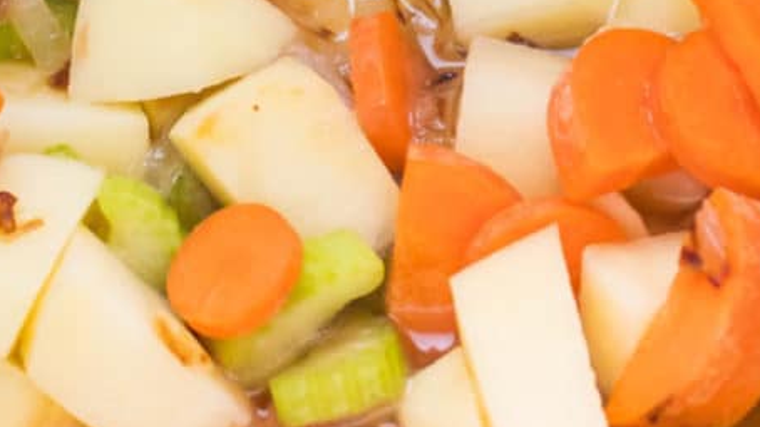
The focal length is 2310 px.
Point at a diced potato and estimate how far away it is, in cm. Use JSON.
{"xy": [538, 390], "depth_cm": 29.8}
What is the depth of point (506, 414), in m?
0.30
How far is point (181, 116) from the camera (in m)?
0.33
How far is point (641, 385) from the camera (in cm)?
30.0
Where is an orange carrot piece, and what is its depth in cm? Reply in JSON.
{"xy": [717, 324], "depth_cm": 29.5}
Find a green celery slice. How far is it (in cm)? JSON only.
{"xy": [303, 307], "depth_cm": 31.7}
